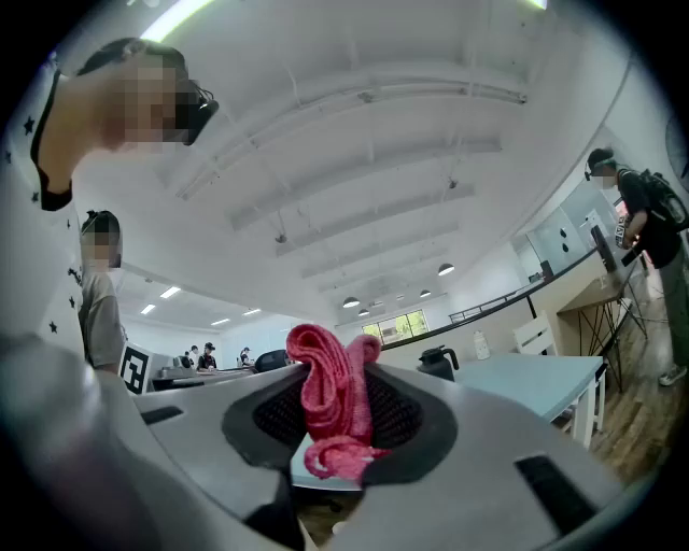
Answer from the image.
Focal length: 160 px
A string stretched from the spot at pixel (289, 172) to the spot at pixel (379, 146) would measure 1.5 m.
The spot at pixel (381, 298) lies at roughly 6.7 m from the camera.
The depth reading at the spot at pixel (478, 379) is 0.6 m.
